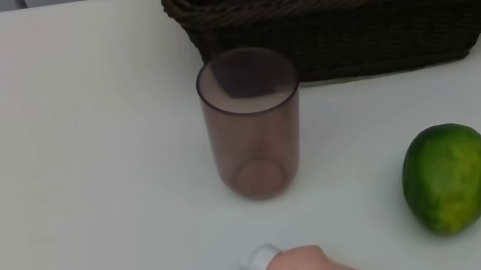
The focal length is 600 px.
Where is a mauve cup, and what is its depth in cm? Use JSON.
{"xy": [248, 85], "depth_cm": 43.4}
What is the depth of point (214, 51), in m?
0.48
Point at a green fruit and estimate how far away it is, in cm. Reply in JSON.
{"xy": [447, 166], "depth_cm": 41.0}
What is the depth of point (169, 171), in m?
0.48
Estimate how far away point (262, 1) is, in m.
0.45
